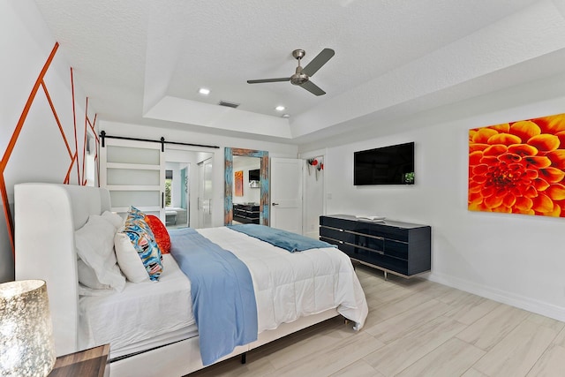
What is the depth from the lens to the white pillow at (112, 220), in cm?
227.5
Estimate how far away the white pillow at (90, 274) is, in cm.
145.0
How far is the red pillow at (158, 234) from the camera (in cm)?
244.7
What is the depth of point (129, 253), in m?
1.612
